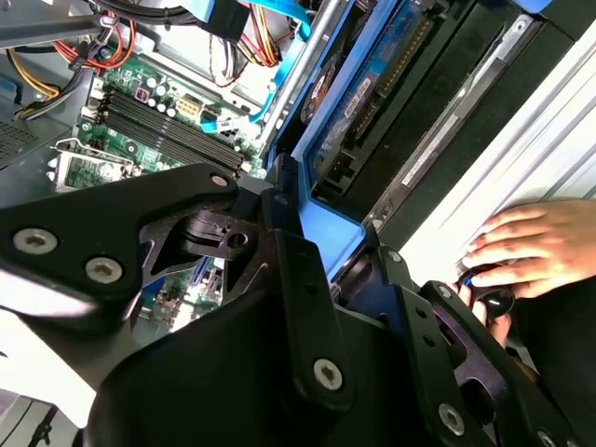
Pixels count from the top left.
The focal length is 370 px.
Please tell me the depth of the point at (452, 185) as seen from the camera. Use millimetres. Approx. 202mm.
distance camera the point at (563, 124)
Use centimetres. Approx. 36.0cm.
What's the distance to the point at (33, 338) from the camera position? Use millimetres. Approx. 61mm.
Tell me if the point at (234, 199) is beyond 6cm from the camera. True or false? True.
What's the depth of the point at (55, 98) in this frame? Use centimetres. Approx. 31.4cm.
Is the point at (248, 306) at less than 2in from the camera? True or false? False.
